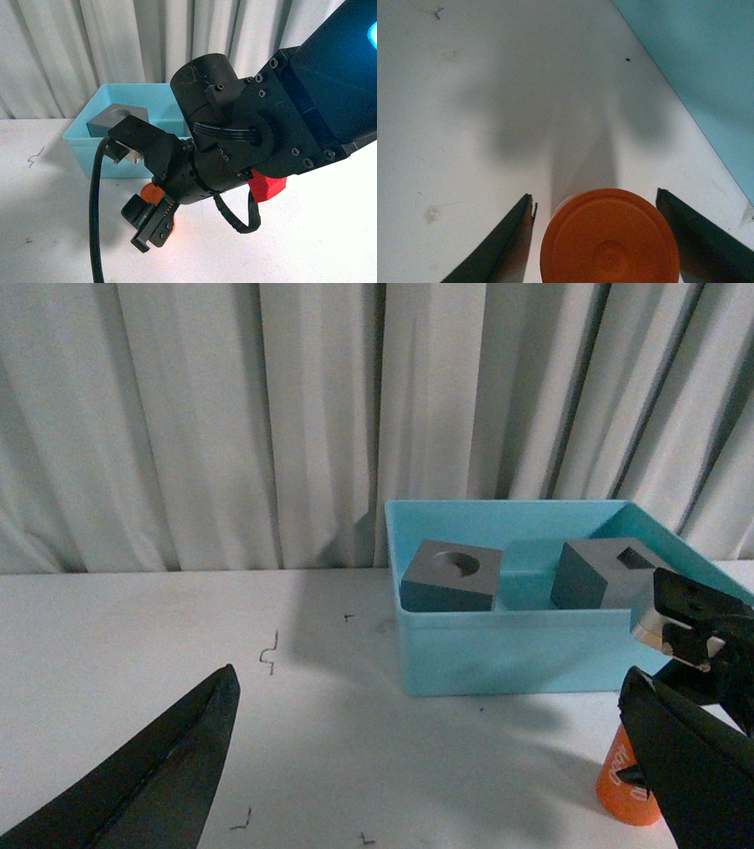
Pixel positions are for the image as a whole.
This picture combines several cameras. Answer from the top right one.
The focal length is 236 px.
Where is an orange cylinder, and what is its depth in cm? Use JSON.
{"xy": [610, 238], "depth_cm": 7.7}
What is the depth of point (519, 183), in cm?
15.4
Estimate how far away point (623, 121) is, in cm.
16.9
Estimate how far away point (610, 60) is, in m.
0.179
